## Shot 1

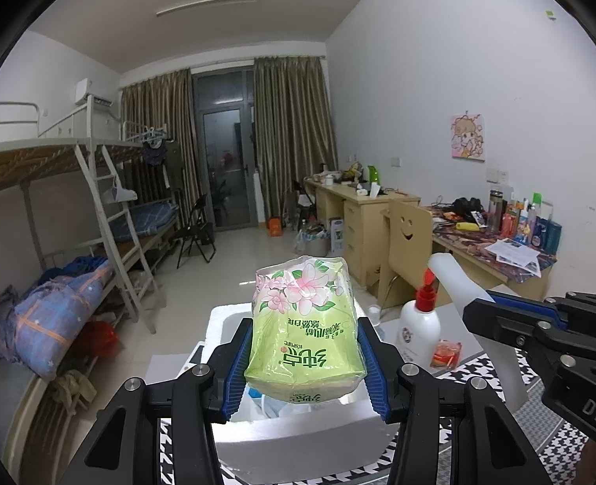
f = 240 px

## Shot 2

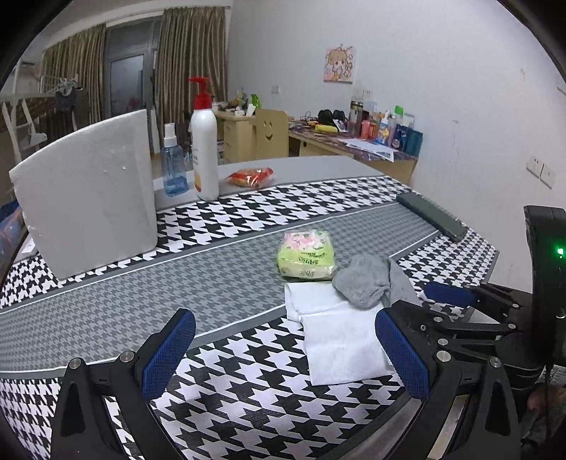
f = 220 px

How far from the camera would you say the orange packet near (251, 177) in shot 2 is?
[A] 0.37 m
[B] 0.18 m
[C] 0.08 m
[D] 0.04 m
A
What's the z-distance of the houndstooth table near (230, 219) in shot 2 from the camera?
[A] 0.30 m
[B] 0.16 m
A
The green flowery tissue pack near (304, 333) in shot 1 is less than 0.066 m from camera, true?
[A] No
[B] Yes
A
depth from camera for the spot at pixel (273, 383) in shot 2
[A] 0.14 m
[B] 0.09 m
A
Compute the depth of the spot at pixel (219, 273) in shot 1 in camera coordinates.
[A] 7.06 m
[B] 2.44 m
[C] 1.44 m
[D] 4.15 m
B
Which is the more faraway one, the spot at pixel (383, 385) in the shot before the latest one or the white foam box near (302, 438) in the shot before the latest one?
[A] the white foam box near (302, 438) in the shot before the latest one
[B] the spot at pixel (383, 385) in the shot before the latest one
A
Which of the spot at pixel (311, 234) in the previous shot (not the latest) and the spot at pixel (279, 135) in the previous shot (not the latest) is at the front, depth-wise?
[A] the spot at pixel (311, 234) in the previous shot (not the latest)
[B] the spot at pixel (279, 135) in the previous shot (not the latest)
A
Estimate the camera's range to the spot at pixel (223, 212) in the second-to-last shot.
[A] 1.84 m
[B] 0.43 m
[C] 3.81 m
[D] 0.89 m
C
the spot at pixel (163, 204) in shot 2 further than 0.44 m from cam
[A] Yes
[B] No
B
